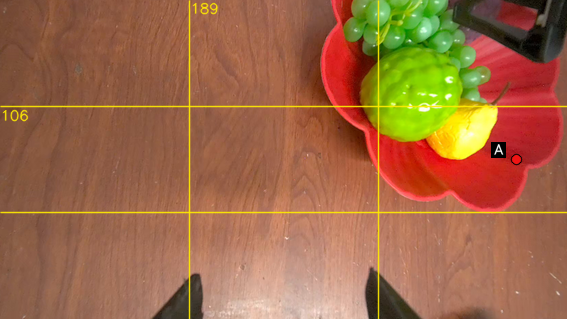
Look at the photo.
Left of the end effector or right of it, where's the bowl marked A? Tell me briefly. Right, that's it.
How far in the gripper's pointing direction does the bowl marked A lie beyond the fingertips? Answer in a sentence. The bowl marked A is 5.0 in ahead.
